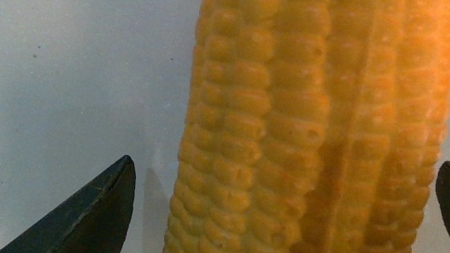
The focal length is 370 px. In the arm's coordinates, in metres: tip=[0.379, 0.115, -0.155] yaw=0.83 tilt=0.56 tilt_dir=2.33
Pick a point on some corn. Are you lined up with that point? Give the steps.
Corn: pixel (329, 105)
Going straight down, the gripper lands at: (283, 173)
Offset right in the picture ≈ 0.002 m
Offset up in the picture ≈ 0.019 m
Picture right, in the arm's axes = (cos(yaw), sin(yaw)) = (cos(0.83), sin(0.83)) = (0.675, 0.738)
Picture up, in the arm's axes = (-sin(yaw), cos(yaw)) = (-0.738, 0.675)
Move = offset right * picture right + offset up * picture up = 0.002 * (0.675, 0.738) + 0.019 * (-0.738, 0.675) = (-0.013, 0.014) m
Goal = tip + move = (0.379, 0.115) + (-0.013, 0.014) = (0.366, 0.129) m
Length of the move = sqrt((-0.013)^2 + 0.014^2) = 0.019 m
Lined up (within 0.02 m)? 0.019 < 0.02, so yes
